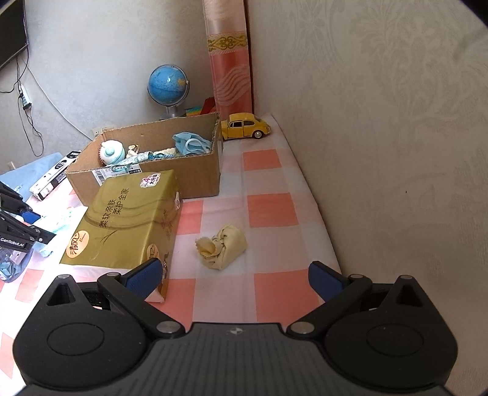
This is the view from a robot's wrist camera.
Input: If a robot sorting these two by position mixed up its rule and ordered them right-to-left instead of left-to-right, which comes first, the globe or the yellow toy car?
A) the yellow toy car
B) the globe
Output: A)
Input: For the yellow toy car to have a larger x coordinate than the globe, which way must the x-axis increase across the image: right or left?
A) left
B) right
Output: B)
